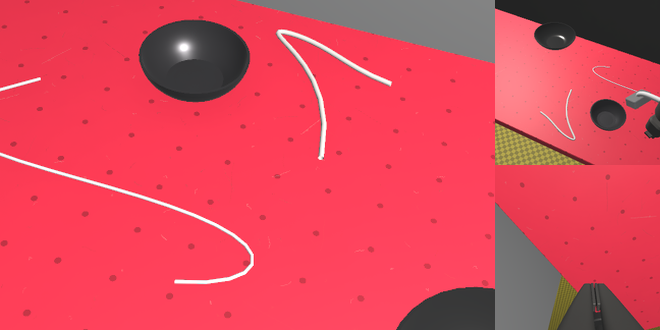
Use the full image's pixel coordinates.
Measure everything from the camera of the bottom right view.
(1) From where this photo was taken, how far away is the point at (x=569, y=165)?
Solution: 0.157 m
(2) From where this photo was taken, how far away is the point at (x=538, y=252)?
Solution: 0.797 m
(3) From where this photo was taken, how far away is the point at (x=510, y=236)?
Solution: 0.651 m
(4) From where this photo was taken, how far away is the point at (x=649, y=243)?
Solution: 0.204 m
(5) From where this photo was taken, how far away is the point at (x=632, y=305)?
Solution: 0.291 m
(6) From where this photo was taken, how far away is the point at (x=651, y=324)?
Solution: 0.328 m
